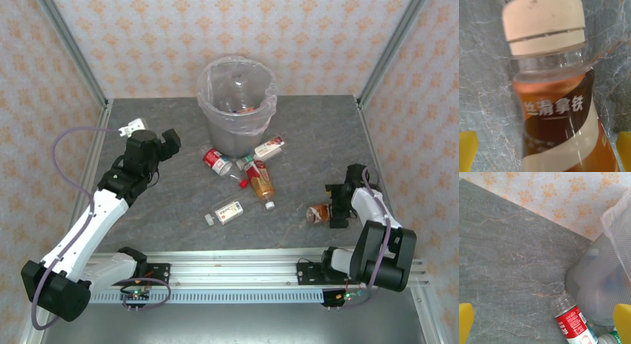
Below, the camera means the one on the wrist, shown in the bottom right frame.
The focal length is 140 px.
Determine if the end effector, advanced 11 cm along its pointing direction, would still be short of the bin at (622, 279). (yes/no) Yes
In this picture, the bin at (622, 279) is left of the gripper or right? It's right for the bin at (622, 279).
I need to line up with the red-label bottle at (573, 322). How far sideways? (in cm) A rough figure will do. Around 7 cm to the right.
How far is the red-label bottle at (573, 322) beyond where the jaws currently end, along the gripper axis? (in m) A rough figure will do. About 0.15 m along the axis.
